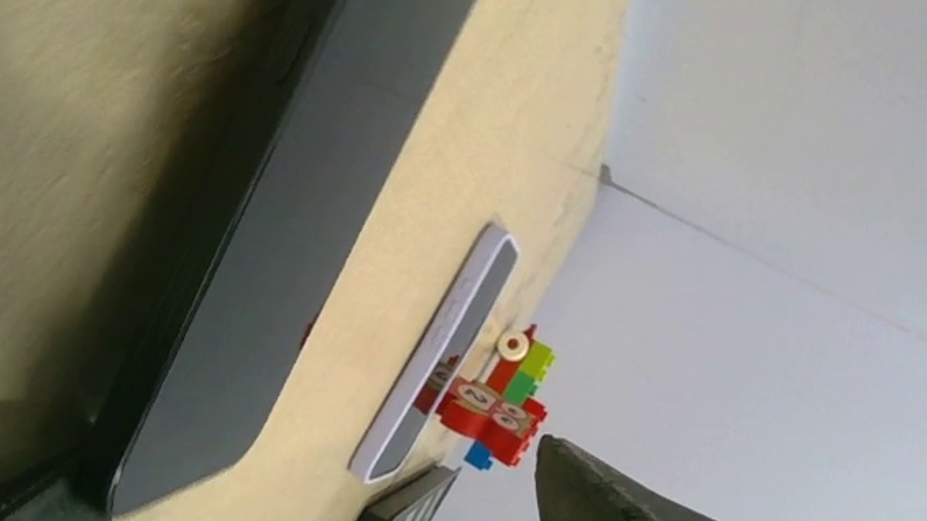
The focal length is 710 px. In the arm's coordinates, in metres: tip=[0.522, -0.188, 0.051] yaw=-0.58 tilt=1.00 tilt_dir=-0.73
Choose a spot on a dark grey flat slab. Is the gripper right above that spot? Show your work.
Dark grey flat slab: pixel (306, 209)
Where the gripper would land: (234, 389)
Offset right in the image: about 0.027 m
Offset up in the image: about 0.033 m
Image right, in the arm's axes = (cos(yaw), sin(yaw)) = (cos(-0.58), sin(-0.58)) = (0.836, -0.548)
Image up, in the arm's axes = (-sin(yaw), cos(yaw)) = (0.548, 0.836)
Move = offset right * image right + offset up * image up = 0.027 * (0.836, -0.548) + 0.033 * (0.548, 0.836) = (0.041, 0.013) m
New position = tip + move = (0.522, -0.188) + (0.041, 0.013) = (0.563, -0.175) m
Distance to move = sqrt(0.041^2 + 0.013^2) = 0.043 m
Lined up (within 0.02 m)? 0.043 >= 0.02, so no
